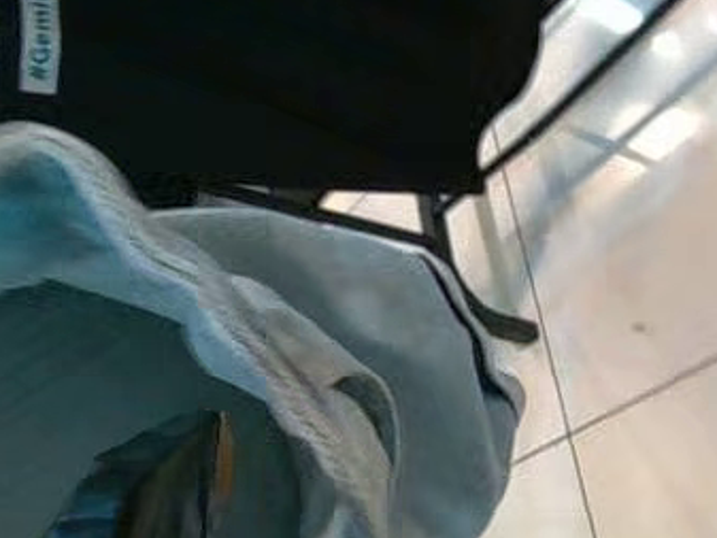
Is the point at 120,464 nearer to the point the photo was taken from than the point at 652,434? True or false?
True
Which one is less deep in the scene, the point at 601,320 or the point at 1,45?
The point at 1,45
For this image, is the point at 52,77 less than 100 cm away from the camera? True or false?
True
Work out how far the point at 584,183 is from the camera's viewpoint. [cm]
95.8 cm
